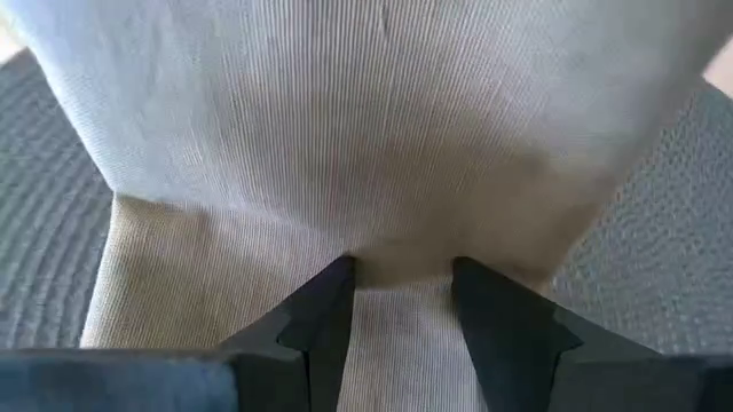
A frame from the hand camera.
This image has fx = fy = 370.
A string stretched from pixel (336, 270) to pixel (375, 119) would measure 4 cm.
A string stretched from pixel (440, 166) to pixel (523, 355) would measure 5 cm.
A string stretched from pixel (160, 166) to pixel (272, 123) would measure 4 cm.
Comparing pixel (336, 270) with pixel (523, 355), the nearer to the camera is pixel (523, 355).
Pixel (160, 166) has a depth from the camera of 10 cm.
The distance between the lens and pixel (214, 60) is 9 cm.
